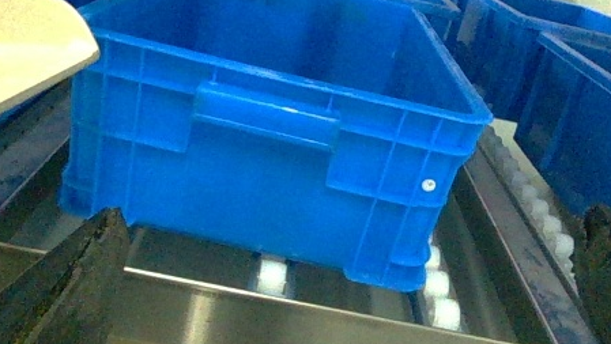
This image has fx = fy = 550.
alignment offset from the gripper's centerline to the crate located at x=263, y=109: 3.4 centimeters to the left / 11.9 centimeters down
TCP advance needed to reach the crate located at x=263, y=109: 23.9 centimeters
